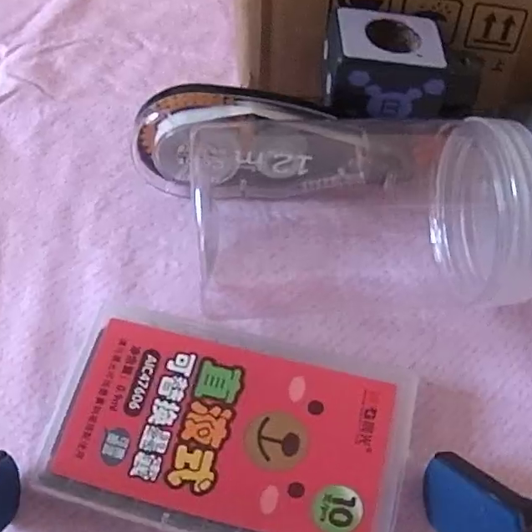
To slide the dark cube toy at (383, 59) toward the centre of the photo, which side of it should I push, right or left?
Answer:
right
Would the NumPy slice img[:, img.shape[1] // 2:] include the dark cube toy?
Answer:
yes
